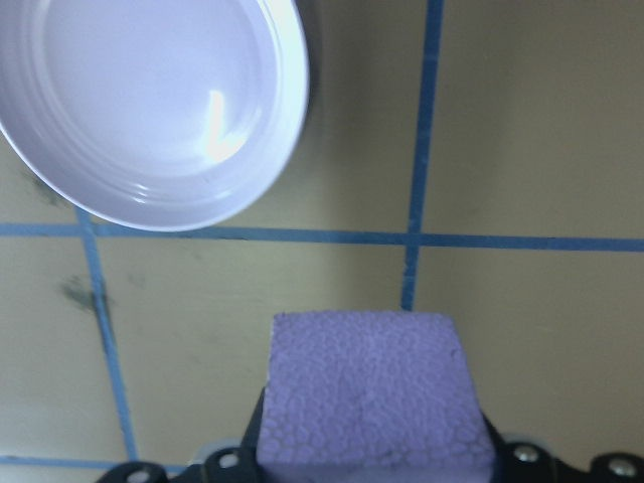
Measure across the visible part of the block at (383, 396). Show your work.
Real size ≈ 5.7 cm
Edge pixels: (264, 396), (476, 396)
Apparent size = 476 - 264 = 212 px
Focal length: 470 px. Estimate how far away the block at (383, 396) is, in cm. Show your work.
Distance = focal length · real size / apparent size = 470 · 5.7 / 212 = 12.6 cm
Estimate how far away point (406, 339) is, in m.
0.14
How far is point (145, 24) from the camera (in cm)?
28.4
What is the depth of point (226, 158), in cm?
31.4
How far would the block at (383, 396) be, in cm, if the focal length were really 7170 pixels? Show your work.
Distance = focal length · real size / apparent size = 7170 · 5.7 / 212 = 192.8 cm
